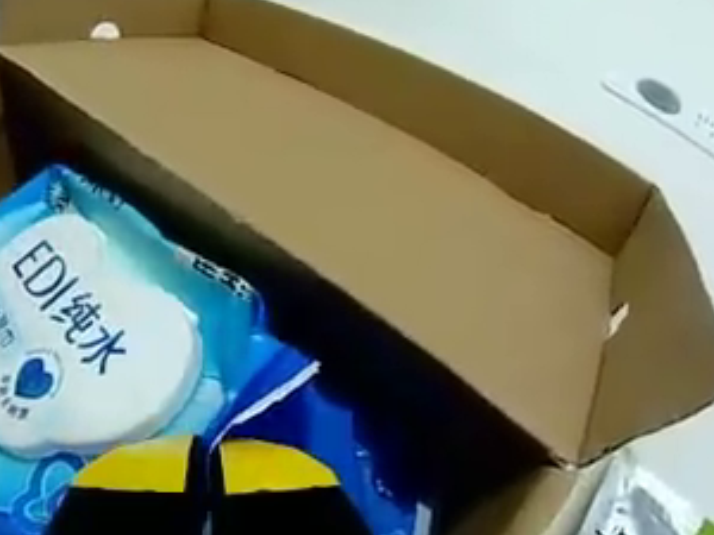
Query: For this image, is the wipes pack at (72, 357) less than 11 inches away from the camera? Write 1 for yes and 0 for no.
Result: 1
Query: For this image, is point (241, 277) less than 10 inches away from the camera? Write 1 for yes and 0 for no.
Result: 1
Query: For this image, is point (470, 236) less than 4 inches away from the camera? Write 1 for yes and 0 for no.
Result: 0
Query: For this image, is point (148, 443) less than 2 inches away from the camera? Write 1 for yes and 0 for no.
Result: 0
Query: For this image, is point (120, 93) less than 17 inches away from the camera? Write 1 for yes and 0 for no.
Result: 1
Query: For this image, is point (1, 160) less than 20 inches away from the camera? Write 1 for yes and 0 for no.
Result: 1
